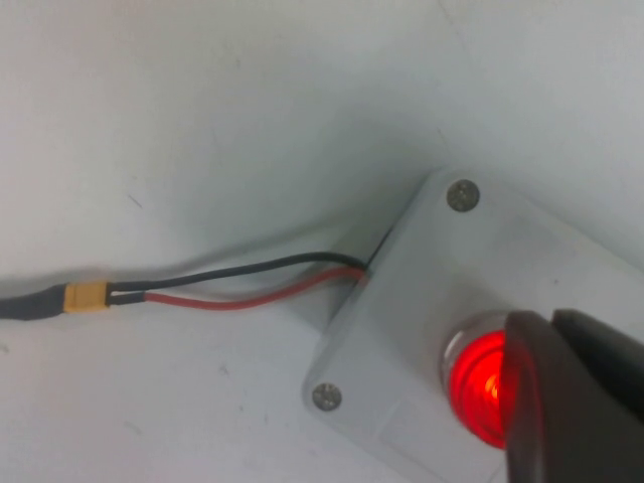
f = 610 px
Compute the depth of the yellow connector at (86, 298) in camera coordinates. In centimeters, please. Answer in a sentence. It's roughly 21.6 centimetres from the lens.
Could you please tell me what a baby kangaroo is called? A joey
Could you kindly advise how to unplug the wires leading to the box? Hold the connector by its rigid housing and pull it apart straight, rather than tugging on the thin wires.
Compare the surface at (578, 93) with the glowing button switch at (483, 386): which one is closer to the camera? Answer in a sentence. I'd say the glowing button switch at (483, 386).
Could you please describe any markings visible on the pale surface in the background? The pale surface has a few small, faint dark scuffs and specks scattered across it.
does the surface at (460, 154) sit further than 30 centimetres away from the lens No.
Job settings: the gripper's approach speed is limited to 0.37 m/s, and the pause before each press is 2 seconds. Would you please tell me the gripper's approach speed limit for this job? The gripper's approach speed is limited to 0.37 m/s.
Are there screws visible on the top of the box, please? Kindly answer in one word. Yes
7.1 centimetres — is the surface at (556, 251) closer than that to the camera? No.
